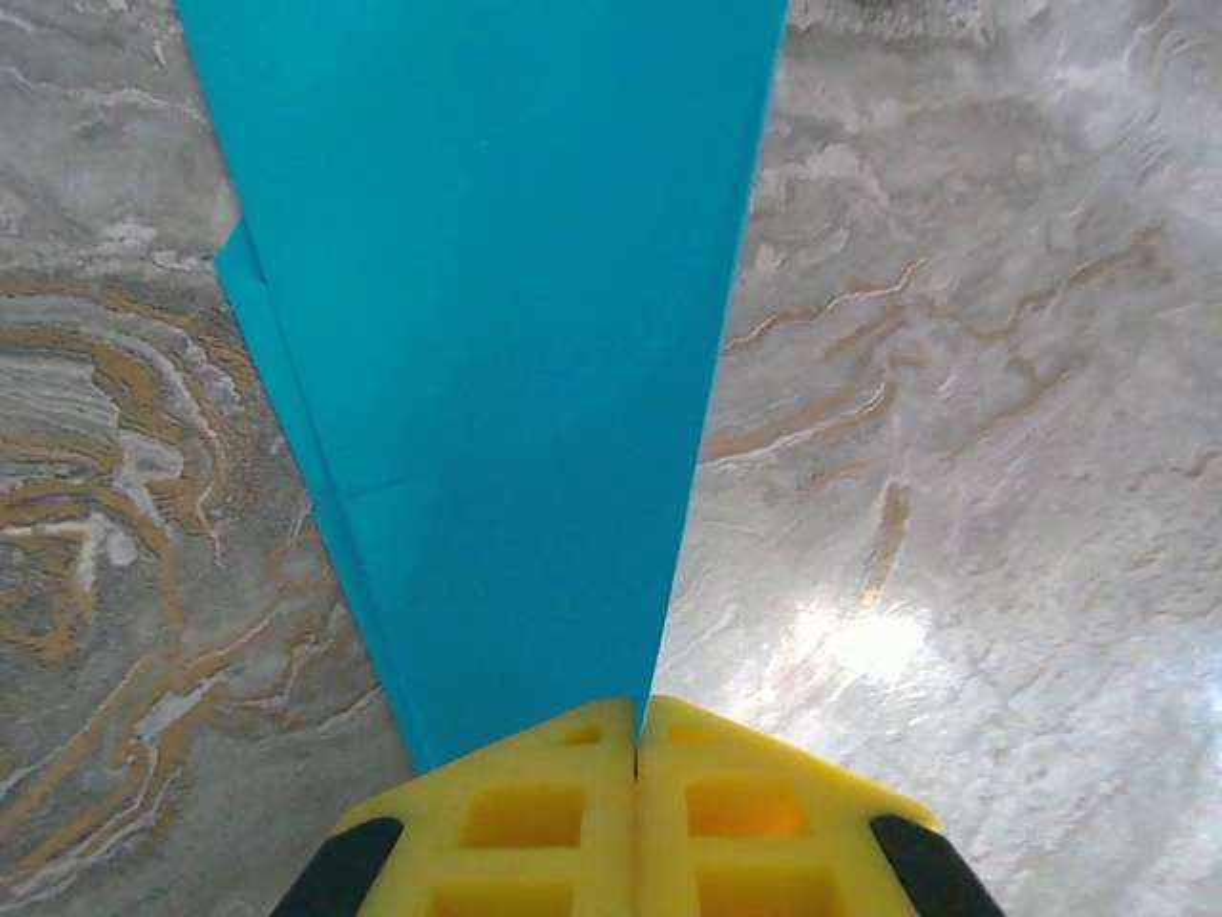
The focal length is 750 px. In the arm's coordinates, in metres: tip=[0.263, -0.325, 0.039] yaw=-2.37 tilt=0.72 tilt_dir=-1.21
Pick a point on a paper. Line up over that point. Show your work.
Paper: pixel (499, 287)
Where the gripper would land: (581, 717)
Offset right in the picture: about -0.015 m
Offset up in the picture: about 0.066 m
Picture right, in the arm's axes = (cos(yaw), sin(yaw)) = (cos(-2.37), sin(-2.37)) = (-0.717, -0.697)
Picture up, in the arm's axes = (-sin(yaw), cos(yaw)) = (0.697, -0.717)
Move = offset right * picture right + offset up * picture up = -0.015 * (-0.717, -0.697) + 0.066 * (0.697, -0.717) = (0.057, -0.037) m
New position = tip + move = (0.263, -0.325) + (0.057, -0.037) = (0.320, -0.362) m
Length of the move = sqrt(0.057^2 + (-0.037)^2) = 0.068 m
Lined up before the move (within 0.02 m)? 0.068 >= 0.02, so no
